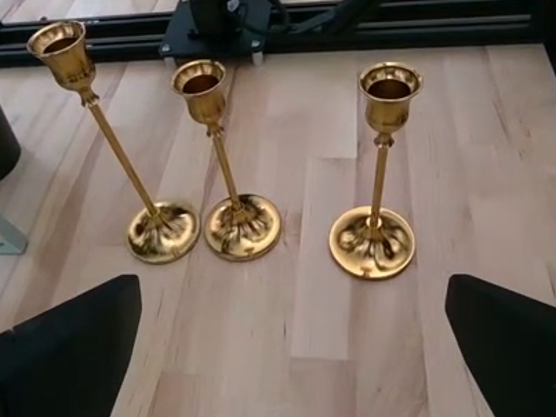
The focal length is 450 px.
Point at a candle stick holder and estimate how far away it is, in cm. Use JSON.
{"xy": [163, 229], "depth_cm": 38.6}
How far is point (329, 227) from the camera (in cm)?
37.7
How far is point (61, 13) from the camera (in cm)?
64.7
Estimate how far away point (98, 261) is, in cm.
39.0
